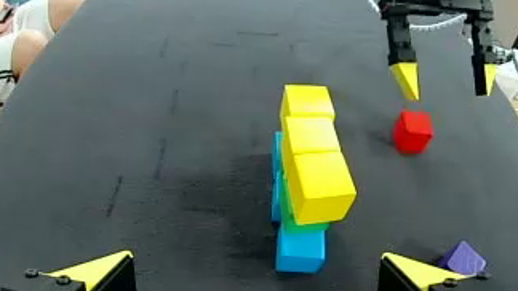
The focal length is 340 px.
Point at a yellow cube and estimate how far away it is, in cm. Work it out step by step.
Location: (320, 183)
Opposite edges: (316, 152), (325, 222)
Apparent size = √((325 − 316)² + (222 − 152)²) = 71 px
Actual size ≈ 4.1 cm
Distance = focal length × actual size / apparent size = 340 × 4.1 / 71 = 19.6 cm
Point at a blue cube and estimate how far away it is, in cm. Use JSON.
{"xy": [298, 248], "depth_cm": 21.6}
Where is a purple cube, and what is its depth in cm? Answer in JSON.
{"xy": [461, 259], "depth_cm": 21.1}
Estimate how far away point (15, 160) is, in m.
0.273
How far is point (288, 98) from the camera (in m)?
0.227
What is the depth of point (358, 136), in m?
0.331
